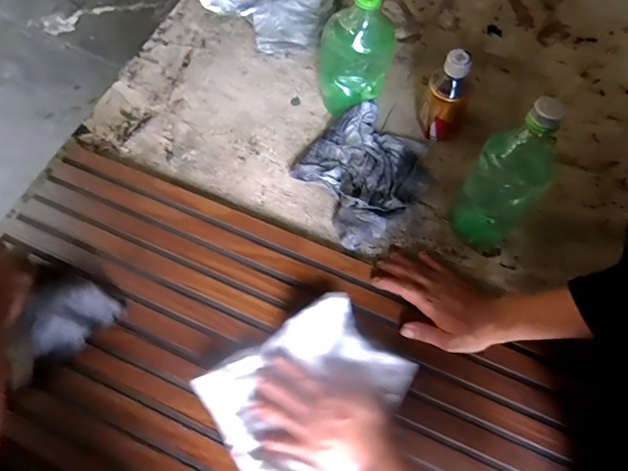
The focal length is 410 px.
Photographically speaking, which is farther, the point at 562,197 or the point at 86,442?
the point at 562,197

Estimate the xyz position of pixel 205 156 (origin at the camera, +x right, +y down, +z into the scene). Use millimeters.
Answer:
(-158, -116, 617)

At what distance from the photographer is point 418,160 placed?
578mm

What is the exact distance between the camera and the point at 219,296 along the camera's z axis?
0.519m

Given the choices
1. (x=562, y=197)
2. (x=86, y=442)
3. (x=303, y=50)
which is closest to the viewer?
(x=86, y=442)

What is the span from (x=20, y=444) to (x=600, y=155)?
82.9 centimetres

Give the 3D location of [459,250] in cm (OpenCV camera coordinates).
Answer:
(19.4, 2.0, 53.2)

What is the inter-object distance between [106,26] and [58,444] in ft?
6.843

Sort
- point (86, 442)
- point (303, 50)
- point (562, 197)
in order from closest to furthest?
point (86, 442) < point (562, 197) < point (303, 50)

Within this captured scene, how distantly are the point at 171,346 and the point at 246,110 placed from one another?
0.360 m

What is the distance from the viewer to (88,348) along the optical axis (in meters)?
0.511

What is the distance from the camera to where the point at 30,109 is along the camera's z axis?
1.843 metres

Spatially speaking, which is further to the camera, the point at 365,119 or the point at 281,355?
the point at 365,119

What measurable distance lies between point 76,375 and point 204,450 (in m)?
0.177

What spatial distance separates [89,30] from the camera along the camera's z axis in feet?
6.614

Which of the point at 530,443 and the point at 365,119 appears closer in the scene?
the point at 530,443

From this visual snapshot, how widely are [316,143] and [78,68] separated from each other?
177.2cm

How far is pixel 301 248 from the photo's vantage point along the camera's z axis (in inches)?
20.83

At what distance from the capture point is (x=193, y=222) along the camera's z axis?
1.826ft

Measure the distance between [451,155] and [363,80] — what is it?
16.4 cm

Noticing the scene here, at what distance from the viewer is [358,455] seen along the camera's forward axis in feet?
1.317

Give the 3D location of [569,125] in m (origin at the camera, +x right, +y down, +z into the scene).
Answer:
(0.385, -0.165, 0.589)

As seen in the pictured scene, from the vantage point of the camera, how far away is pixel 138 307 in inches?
20.51
